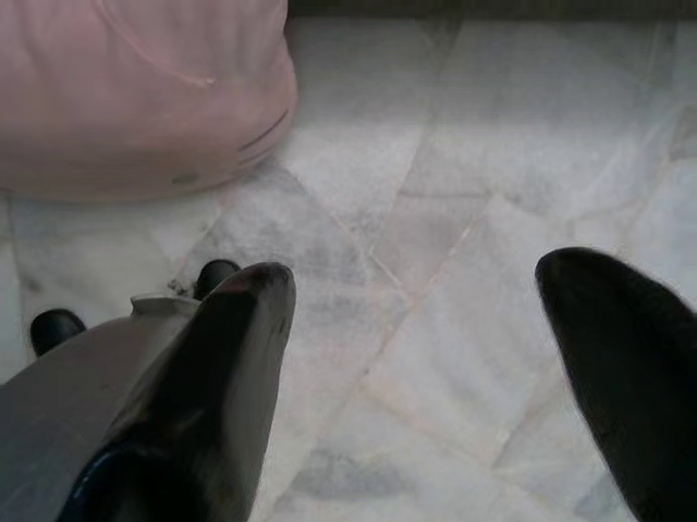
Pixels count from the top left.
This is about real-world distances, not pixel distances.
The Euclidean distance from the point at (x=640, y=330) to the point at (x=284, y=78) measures 19 inches.
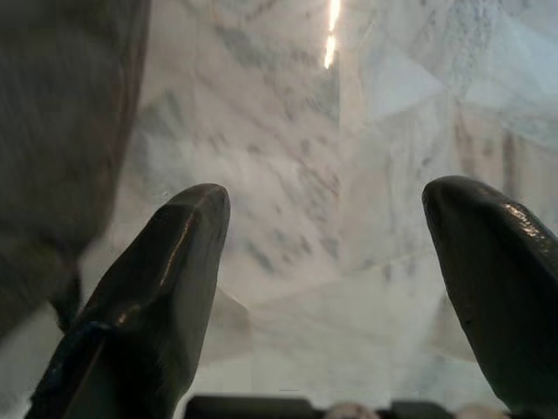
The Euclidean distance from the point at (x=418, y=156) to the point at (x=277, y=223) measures 15 inches.
